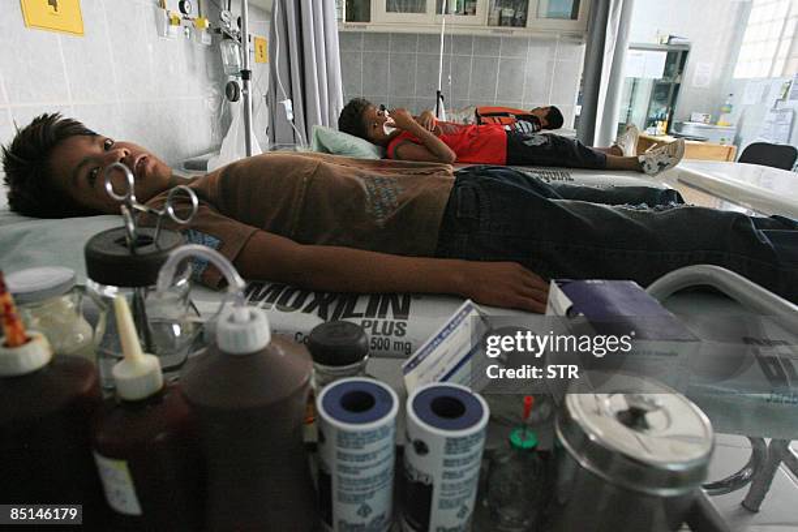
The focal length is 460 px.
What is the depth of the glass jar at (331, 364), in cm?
45.5
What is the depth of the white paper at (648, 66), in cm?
361.3
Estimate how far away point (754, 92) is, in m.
3.490
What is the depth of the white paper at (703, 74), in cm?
379.7
